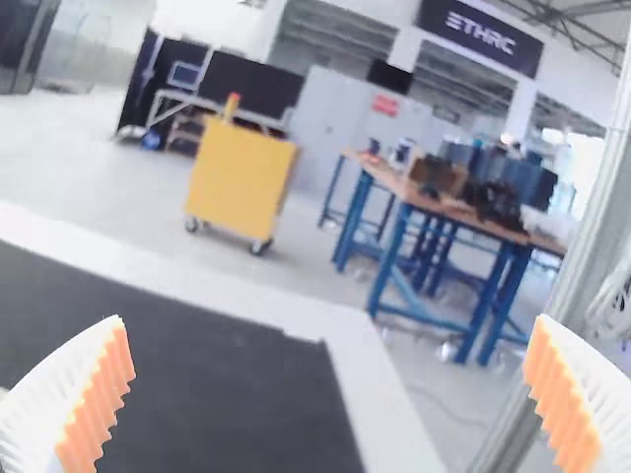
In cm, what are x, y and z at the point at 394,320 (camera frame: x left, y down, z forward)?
(-48.7, 49.2, 364.7)

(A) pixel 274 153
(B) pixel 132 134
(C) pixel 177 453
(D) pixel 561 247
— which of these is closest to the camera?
(C) pixel 177 453

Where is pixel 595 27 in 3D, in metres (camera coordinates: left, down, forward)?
(-4.441, -3.618, 7.064)

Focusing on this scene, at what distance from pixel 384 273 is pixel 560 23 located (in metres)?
6.708

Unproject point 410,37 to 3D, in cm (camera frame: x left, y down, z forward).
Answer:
(-136.2, -327.2, 778.9)

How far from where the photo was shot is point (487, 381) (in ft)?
9.985

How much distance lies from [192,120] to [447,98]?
3847 millimetres

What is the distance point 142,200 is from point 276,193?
1.406m

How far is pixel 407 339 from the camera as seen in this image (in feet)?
11.001

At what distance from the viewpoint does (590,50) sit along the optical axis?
739.8 centimetres

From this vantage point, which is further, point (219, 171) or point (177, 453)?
point (219, 171)

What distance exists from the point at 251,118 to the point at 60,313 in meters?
7.140

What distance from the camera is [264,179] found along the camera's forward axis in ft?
13.610

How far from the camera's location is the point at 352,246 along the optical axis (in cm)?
464.4

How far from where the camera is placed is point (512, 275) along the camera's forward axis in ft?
10.285

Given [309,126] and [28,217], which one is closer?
[28,217]

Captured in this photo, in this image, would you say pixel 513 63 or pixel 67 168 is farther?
pixel 513 63

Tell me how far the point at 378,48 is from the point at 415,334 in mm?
5704

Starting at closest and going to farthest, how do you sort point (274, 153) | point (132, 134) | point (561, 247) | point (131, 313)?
1. point (131, 313)
2. point (561, 247)
3. point (274, 153)
4. point (132, 134)

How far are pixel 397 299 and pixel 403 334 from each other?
0.582m

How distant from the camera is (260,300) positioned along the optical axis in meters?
1.093

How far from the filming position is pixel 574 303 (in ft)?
3.073

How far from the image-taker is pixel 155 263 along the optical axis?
1.084 meters
